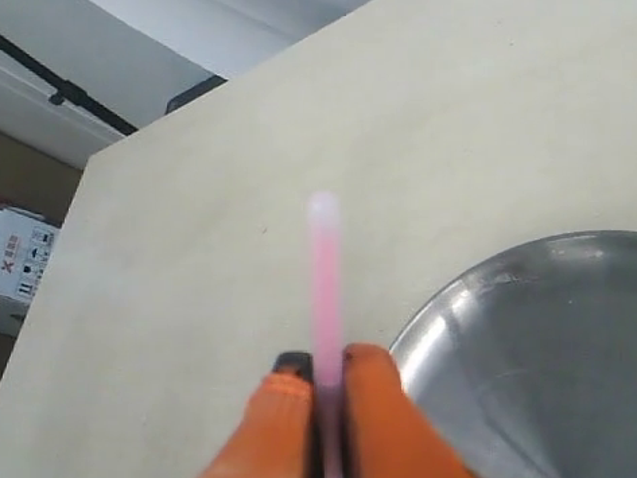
farther from camera: the surface at (177,69) than the surface at (105,466)? Answer: yes
How far is the surface at (396,475) from me, looking through this camera? Answer: 7.9 cm
Find the real distance, not the image one, between the surface at (396,475) and the surface at (105,466). Answer: 60.4 cm
Compute the depth of the surface at (573,160) in camera coordinates. Answer: 40.5 cm
How far is the surface at (533,175) from where the picture was taken? Answer: 42.0 cm
